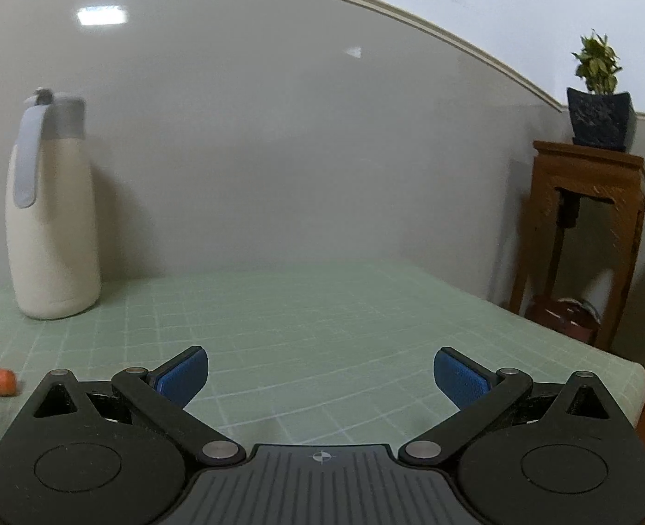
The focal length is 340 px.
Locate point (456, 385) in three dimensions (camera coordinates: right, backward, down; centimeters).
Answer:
(4.6, -10.8, 4.2)

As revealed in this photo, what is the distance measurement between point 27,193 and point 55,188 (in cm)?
5.2

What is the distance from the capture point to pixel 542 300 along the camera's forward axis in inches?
35.25

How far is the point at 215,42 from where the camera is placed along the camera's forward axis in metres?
0.46

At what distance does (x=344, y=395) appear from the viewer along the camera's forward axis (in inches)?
10.83

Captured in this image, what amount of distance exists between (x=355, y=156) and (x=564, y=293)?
953 millimetres

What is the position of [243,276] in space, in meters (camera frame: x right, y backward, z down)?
(-0.127, -0.545, 0.022)

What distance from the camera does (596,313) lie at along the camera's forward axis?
2.679 ft

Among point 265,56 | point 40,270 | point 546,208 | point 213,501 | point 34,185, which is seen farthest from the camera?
point 546,208

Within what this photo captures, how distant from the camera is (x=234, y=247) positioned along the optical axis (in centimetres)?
57.0

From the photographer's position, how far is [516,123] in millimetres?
856

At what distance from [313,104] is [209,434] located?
59.8 cm

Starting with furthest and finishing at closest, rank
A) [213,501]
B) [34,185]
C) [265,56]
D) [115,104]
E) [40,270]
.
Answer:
[265,56]
[115,104]
[40,270]
[34,185]
[213,501]

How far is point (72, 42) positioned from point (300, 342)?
1.849 feet

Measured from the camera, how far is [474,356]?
0.35 meters

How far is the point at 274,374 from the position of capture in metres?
0.29

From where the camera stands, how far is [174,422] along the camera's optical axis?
0.06 metres

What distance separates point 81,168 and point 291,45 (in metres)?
0.40

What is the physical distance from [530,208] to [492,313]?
511mm

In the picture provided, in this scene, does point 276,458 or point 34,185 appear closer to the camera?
point 276,458

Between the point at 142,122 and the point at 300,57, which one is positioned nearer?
the point at 142,122

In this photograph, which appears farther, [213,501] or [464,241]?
[464,241]

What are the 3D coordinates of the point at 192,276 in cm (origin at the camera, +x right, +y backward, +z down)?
(-20.5, -51.9, 2.2)
